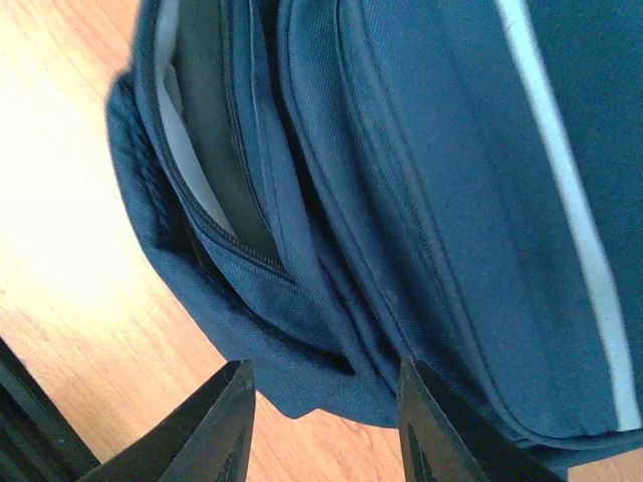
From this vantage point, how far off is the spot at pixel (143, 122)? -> 128 mm
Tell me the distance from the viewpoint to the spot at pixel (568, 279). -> 143 mm
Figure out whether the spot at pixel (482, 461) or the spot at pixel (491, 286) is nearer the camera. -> the spot at pixel (482, 461)
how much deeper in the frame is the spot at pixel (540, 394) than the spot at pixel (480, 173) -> 24 mm
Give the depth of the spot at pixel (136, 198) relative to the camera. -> 133 mm
